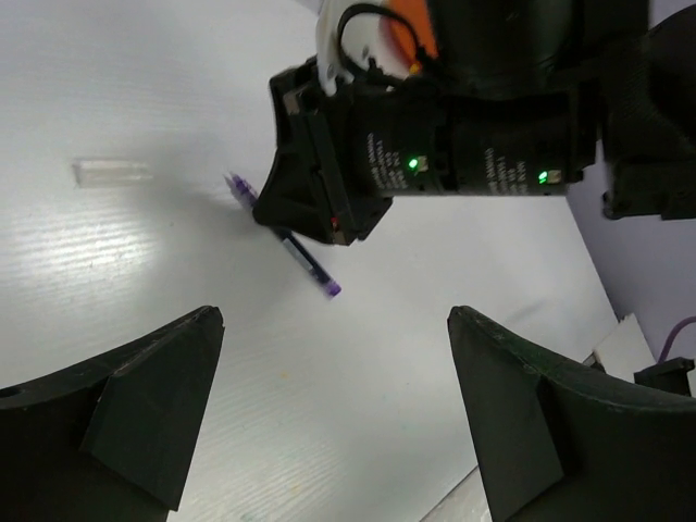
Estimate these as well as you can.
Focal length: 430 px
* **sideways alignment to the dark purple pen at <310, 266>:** 0.024 metres left
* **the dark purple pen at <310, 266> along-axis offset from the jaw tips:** 0.120 metres
